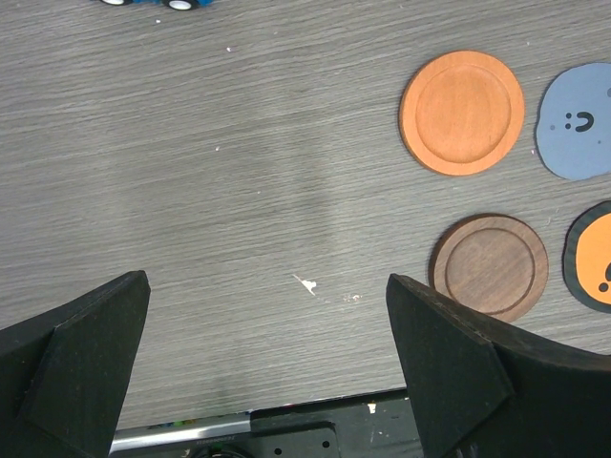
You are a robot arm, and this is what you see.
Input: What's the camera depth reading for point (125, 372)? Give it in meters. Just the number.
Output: 0.122
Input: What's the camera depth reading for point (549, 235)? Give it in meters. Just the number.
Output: 0.333
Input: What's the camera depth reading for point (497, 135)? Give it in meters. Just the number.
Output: 0.314
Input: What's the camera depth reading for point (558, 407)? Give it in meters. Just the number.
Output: 0.063
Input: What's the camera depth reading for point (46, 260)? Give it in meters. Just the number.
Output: 0.314
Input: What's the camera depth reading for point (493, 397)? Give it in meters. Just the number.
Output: 0.081
